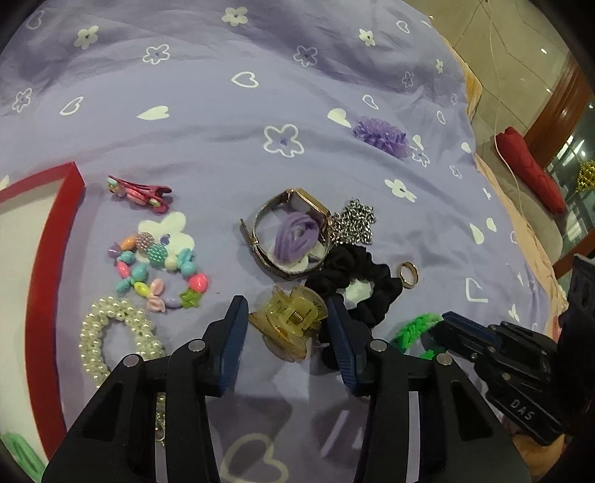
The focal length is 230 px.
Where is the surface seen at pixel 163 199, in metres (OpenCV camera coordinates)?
(-0.090, -0.033, 0.148)

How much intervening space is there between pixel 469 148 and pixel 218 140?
678 mm

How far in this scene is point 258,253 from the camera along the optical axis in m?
0.145

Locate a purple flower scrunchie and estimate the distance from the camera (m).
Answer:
[381, 136], 0.248 m

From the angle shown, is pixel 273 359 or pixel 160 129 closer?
pixel 273 359

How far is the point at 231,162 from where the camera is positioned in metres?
0.181

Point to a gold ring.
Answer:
(408, 274)

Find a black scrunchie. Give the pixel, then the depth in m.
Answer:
[357,282], 0.161 m

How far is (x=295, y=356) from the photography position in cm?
11.8

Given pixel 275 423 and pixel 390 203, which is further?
pixel 390 203

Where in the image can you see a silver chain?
(355, 223)

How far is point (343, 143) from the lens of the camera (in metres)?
0.234

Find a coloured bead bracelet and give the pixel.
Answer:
[160,268]

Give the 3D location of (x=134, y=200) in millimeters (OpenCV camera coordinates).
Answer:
(-111, -32, 138)

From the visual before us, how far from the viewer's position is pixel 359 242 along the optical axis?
0.180 metres

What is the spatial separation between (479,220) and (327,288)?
33.0 centimetres

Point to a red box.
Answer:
(45, 282)

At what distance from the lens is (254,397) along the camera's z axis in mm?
104

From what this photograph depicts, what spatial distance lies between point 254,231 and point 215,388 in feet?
0.339

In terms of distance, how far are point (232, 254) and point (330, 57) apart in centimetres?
38.6

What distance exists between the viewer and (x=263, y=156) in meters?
0.195

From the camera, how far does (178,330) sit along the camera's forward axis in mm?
113

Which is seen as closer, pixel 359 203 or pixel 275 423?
pixel 275 423
